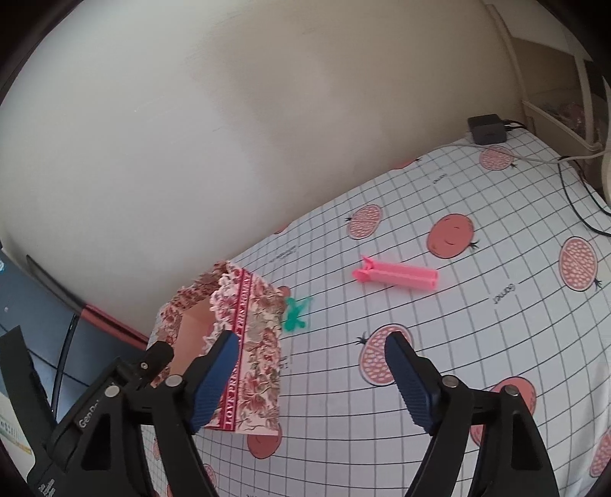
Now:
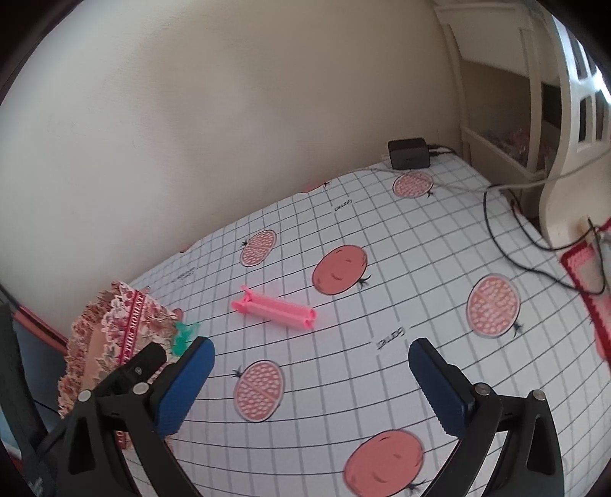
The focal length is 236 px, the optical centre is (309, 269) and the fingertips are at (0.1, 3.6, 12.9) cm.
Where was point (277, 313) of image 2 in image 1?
[403, 277]
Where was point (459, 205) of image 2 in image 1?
[539, 176]
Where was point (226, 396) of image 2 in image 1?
[350, 364]
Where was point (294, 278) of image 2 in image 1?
[409, 246]
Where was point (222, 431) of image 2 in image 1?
[345, 400]
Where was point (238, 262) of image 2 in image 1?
[346, 236]
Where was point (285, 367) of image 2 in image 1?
[413, 328]
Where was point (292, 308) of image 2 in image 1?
[417, 271]
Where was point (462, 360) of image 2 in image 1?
[560, 311]
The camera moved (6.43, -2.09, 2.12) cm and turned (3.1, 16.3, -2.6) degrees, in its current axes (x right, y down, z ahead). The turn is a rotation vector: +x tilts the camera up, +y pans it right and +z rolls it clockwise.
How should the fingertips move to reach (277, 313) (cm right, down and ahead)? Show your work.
Match in image 1: (403, 277)
Lens distortion: too large to triangulate
Depth by eye: about 24.6 cm
Right of the camera = (x - centre x) * depth / focal length = (277 - 309) * 24.6 / 236 = -3.3 cm
Down from the camera = (y - centre y) * depth / focal length = (313 - 269) * 24.6 / 236 = 4.6 cm
Offset = (right, down, depth) - fingertips = (-3.3, 4.6, 24.6) - (0.1, 3.6, 12.9) = (-3.4, 1.0, 11.7) cm
Would the fingertips close on that exact spot? no
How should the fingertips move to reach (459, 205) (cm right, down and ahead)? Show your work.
Match in image 1: (539, 176)
Lens distortion: too large to triangulate
Depth by eye: about 25.9 cm
Right of the camera: about 20.1 cm
Down from the camera: about -8.5 cm
Offset = (right, down, depth) - fingertips = (20.1, -8.5, 25.9) - (0.1, 3.6, 12.9) = (20.0, -12.1, 13.0) cm
Would the fingertips close on that exact spot? no
